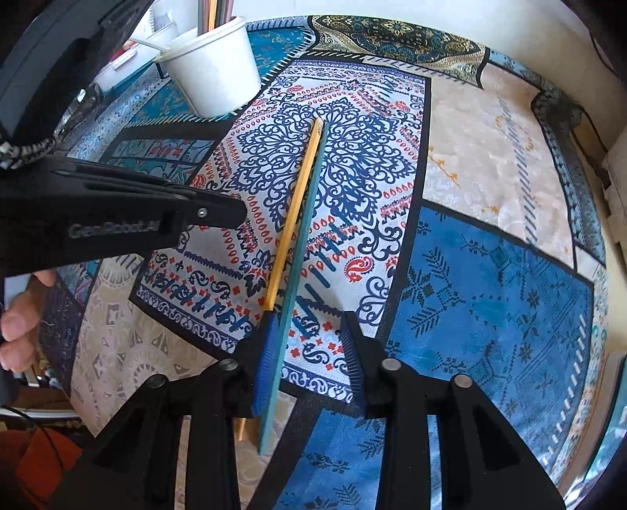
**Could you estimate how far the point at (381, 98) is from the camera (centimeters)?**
18.9 cm.

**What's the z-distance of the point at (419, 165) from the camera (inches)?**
6.2 in.

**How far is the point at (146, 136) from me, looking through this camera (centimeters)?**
22.4 cm.

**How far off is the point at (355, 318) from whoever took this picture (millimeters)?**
111 mm.

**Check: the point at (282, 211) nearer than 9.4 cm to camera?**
No.

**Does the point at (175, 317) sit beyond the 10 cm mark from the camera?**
Yes.

